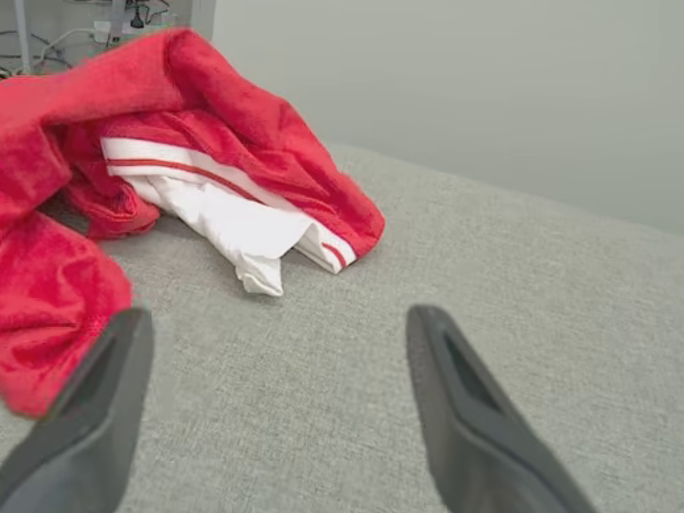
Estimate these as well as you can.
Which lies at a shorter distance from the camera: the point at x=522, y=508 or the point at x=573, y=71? point at x=522, y=508
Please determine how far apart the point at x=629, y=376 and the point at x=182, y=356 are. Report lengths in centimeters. 20.4
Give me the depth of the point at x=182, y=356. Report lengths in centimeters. 26.3
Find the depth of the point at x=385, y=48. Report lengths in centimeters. 69.9
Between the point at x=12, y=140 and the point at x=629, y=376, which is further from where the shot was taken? point at x=629, y=376
